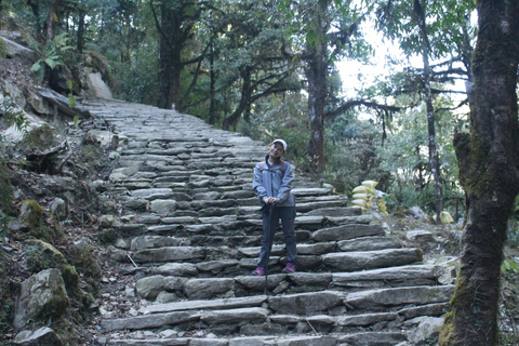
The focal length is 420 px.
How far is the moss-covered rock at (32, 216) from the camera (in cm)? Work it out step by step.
Opposite edges: (31, 199), (31, 229)
Actual size: about 33.2 cm
Size in pixels = 229 - 199 = 30 px
Depth = focal length * actual size / size in pixels = 420 * 33.2 / 30 = 464.8 cm
